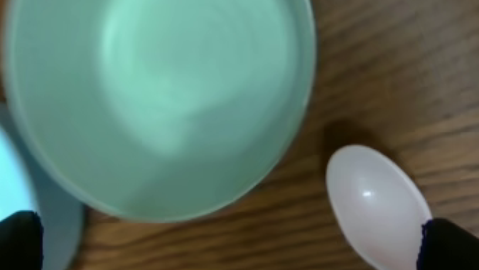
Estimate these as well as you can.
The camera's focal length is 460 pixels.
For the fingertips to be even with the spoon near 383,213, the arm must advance 2.4in.
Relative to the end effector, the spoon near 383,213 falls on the right.
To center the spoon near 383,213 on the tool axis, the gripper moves 2.2in to the right and 2.1in down.
